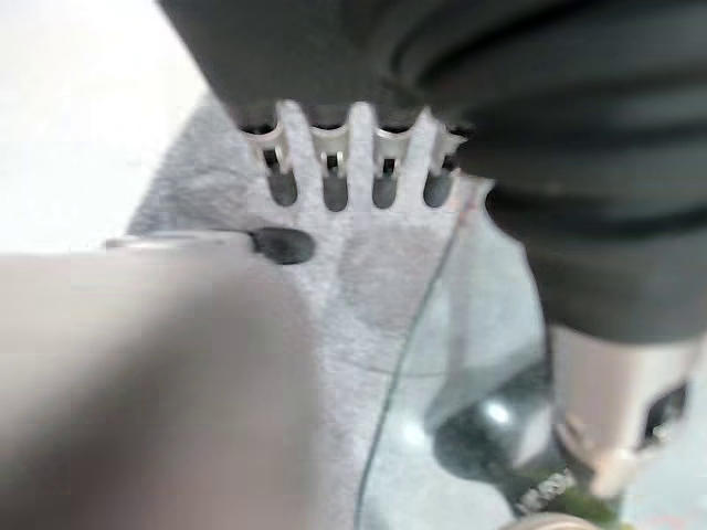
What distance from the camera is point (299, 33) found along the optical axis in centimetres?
6.4

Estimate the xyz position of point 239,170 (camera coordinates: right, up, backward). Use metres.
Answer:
(-0.217, 0.197, -0.604)

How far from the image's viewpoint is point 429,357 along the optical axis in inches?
26.70

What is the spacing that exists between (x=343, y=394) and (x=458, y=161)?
691mm

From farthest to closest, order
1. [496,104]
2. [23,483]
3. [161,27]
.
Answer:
[161,27], [23,483], [496,104]

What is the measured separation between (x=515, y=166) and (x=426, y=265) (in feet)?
2.204

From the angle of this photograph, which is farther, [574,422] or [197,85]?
[197,85]

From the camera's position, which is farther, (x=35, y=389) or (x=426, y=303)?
(x=426, y=303)

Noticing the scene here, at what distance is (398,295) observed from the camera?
712 millimetres

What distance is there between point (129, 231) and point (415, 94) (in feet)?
2.130

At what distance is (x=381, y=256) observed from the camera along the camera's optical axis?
69.2cm

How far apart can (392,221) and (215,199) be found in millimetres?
329

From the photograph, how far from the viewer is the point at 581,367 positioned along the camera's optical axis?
0.183 ft

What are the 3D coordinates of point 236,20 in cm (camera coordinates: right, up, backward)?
(-2.3, 4.7, -6.2)

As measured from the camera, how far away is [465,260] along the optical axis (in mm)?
683

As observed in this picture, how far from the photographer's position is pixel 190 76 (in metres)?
0.567

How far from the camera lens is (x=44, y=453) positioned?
104 mm

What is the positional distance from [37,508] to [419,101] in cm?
15.1

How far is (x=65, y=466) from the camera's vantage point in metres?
0.109

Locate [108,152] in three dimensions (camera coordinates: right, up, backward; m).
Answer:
(-0.412, 0.209, -0.556)

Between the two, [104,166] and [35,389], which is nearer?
[35,389]

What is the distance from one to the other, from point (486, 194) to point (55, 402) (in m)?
0.150

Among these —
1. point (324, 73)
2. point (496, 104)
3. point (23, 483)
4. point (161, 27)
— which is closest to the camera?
point (496, 104)
